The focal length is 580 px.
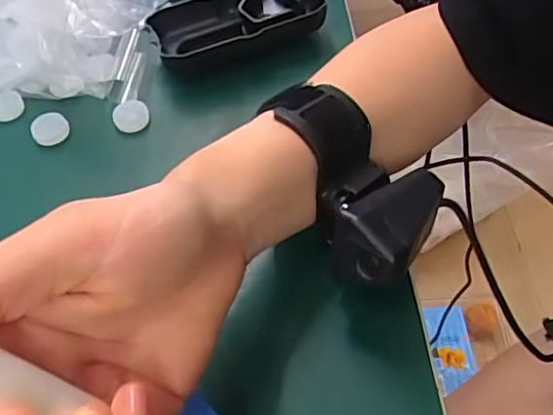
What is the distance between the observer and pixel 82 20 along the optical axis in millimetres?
320

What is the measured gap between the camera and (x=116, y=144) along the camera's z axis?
34.6 centimetres

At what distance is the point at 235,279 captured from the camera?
211 millimetres

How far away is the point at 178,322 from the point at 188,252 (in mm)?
28

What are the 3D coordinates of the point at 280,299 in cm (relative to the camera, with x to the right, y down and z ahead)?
(0.2, 4.3, 26.9)

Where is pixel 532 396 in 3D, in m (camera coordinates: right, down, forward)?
(0.181, 0.134, 0.409)

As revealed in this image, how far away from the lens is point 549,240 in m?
1.105

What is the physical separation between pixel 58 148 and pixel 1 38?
0.094 meters

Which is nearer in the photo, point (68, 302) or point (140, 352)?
point (68, 302)

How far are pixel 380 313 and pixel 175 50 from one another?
22.0 cm

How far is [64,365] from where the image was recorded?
6.71 inches

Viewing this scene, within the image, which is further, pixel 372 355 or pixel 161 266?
pixel 372 355

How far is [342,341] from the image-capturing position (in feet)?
0.863

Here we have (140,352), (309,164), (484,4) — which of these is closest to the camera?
(140,352)

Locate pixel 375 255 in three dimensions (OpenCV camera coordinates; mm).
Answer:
(39, 19, 228)

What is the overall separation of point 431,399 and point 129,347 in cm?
13.4

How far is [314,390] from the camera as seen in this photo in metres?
0.250

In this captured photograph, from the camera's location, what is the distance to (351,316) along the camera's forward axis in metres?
0.269

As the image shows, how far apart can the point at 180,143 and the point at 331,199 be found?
137 mm

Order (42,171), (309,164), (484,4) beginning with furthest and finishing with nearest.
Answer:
(42,171), (484,4), (309,164)

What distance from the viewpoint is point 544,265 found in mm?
1084

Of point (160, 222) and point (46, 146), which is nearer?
point (160, 222)

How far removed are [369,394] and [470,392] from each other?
230mm
